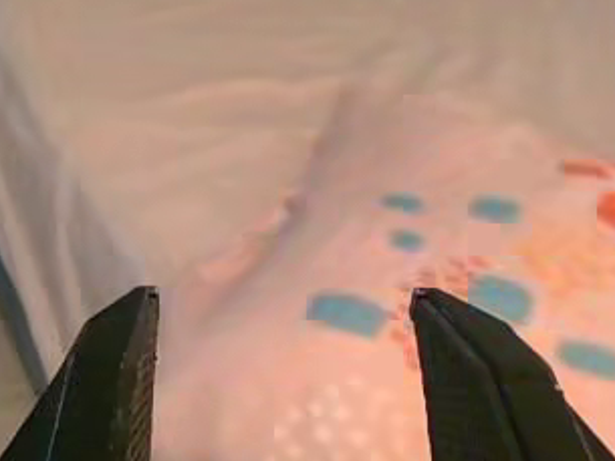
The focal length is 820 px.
the spot at (295, 9) range from camera (centimeters) = 87
front-most of the spot at (559, 71), the spot at (146, 202) = spot at (146, 202)
depth to the spot at (117, 411) (centimeters) = 8
the spot at (493, 365) observed depth (centimeters) = 9
farther-by the spot at (370, 27) vs the spot at (61, 389) (centimeters) = 79
dist the spot at (146, 202) to the spot at (370, 27) (centimeters) = 38
